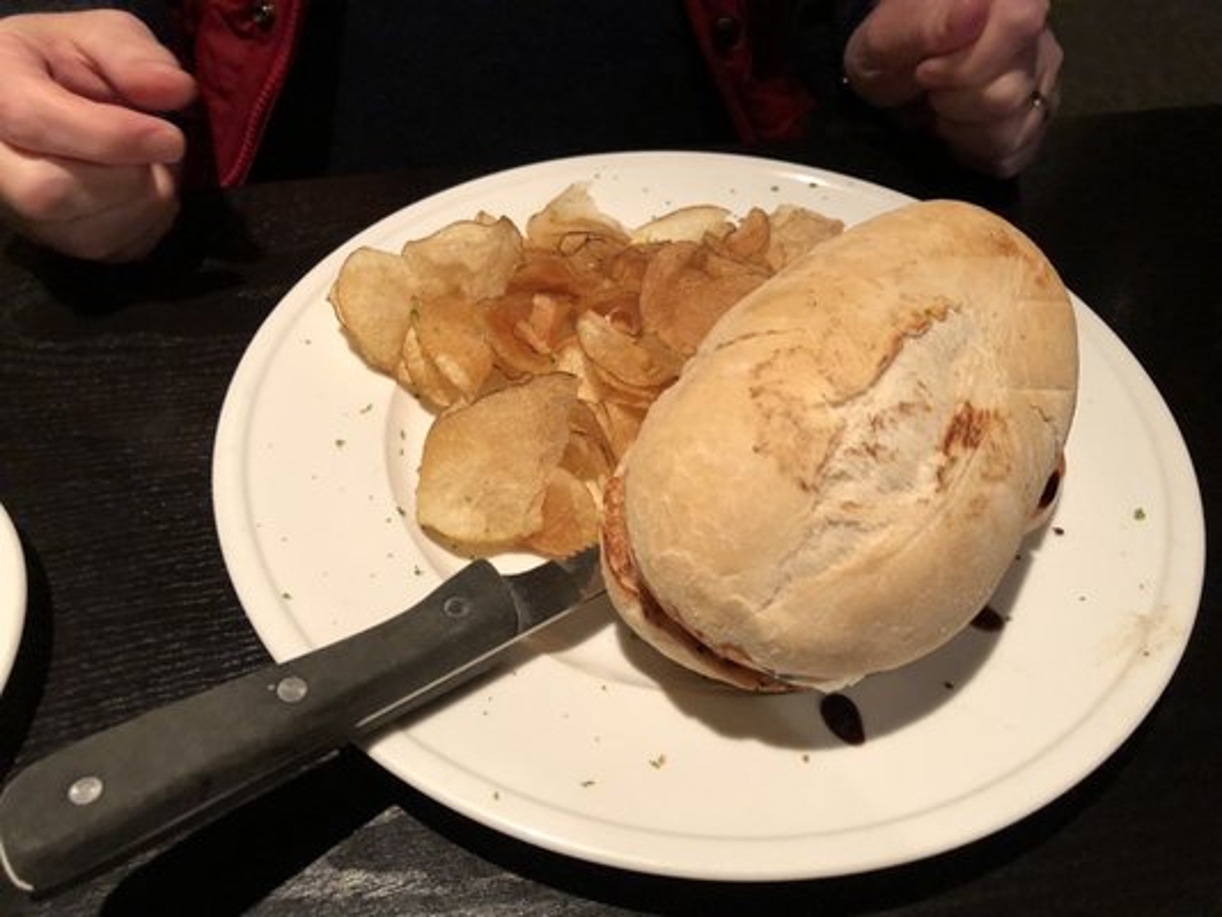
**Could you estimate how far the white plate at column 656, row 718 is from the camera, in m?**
Somewhere near 0.513 m.

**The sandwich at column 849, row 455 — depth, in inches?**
19.1 in or so.

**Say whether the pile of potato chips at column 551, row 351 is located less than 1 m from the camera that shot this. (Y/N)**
Y

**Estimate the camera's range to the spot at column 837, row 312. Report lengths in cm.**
Close to 49.9 cm.

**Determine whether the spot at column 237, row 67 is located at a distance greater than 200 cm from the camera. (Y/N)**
N

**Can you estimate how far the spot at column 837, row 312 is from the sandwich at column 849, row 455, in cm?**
approx 4.2 cm

